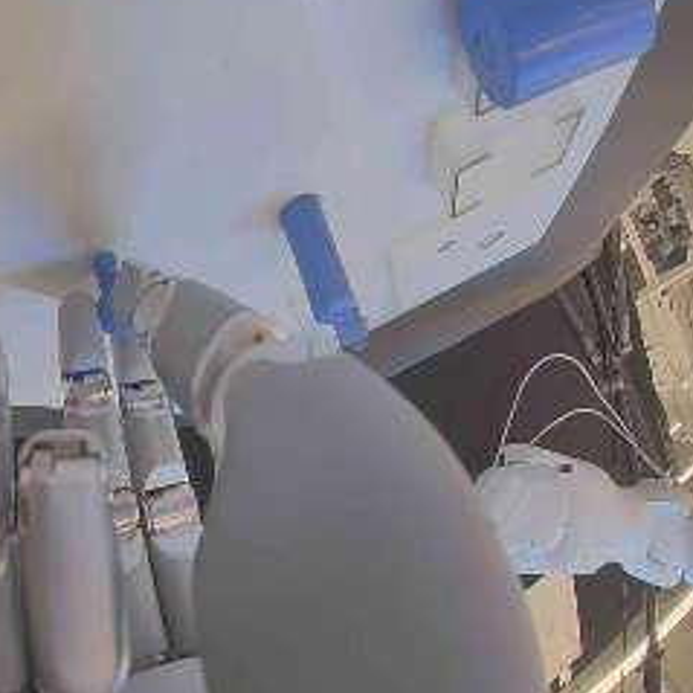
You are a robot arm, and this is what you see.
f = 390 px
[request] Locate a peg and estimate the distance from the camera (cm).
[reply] (323, 268), 14.1 cm
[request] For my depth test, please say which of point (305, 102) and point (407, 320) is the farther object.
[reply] point (407, 320)
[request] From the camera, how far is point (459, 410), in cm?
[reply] 77.6 cm
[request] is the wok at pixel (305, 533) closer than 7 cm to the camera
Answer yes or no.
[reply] no wok in view
